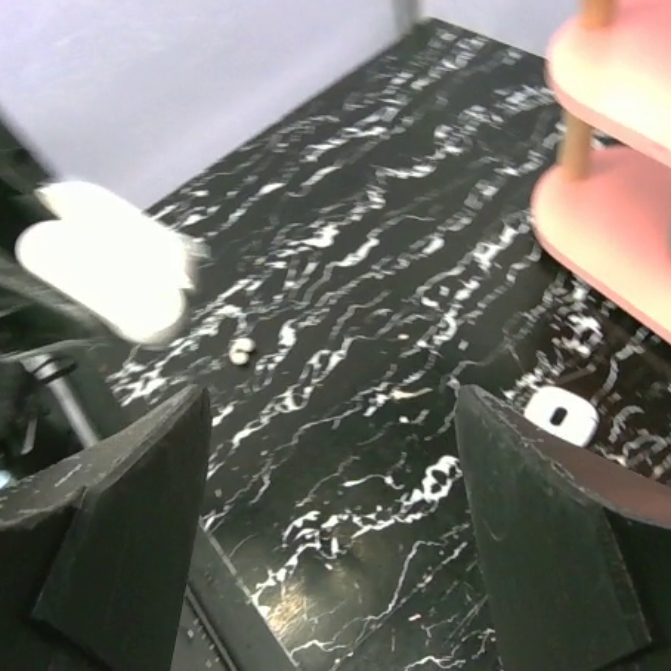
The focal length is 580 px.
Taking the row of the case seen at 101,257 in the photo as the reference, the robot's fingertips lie below it.
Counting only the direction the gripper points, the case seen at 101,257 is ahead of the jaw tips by 7.5 centimeters.
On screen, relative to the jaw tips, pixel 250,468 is lower.
